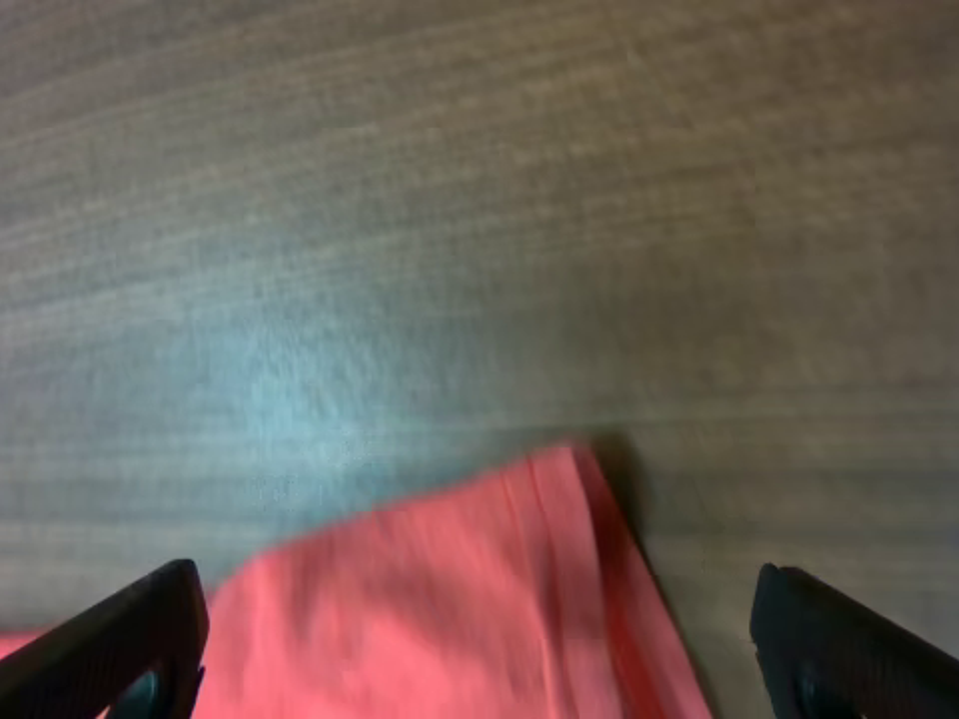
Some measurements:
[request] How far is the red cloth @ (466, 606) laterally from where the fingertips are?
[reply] 0.6 cm to the left
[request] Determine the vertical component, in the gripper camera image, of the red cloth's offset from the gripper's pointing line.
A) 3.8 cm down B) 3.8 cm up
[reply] A)
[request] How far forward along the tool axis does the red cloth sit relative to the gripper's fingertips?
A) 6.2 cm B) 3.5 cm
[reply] B)
